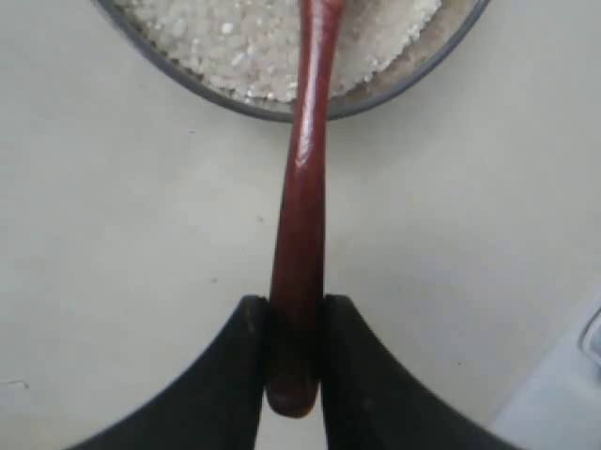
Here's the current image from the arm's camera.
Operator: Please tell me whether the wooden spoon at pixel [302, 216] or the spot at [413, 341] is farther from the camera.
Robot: The spot at [413, 341]
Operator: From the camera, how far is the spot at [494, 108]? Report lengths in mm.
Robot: 271 millimetres
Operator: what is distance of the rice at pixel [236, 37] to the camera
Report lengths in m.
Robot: 0.125 metres
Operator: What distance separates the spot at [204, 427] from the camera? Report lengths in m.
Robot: 0.063 metres
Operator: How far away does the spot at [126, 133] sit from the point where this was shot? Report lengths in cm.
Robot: 17.9 centimetres
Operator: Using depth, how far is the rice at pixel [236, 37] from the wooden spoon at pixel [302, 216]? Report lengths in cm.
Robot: 5.3 centimetres
